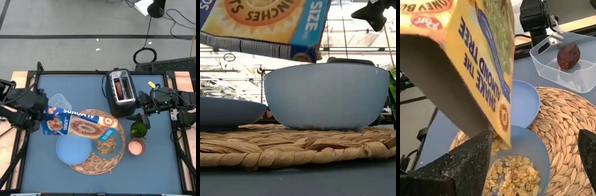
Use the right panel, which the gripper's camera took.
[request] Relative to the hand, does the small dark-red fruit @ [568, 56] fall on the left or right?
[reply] Confirmed: right.
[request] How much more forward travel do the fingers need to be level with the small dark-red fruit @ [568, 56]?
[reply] I'd say 429 millimetres.
